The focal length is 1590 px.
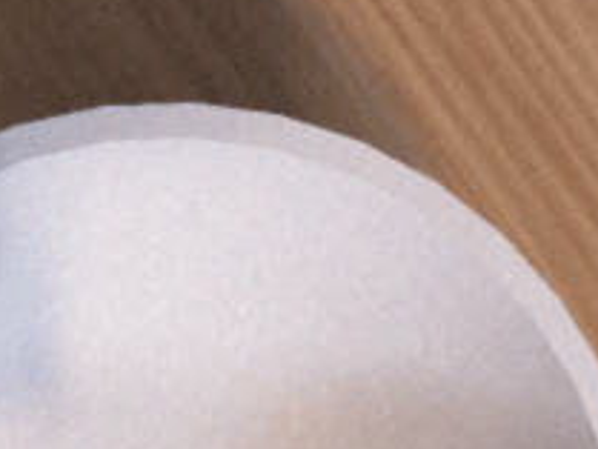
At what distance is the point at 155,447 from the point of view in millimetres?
159

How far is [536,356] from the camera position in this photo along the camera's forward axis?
5.75 inches

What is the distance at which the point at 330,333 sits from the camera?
0.158 meters

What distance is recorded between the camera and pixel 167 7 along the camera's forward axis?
165mm

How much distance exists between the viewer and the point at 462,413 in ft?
0.512
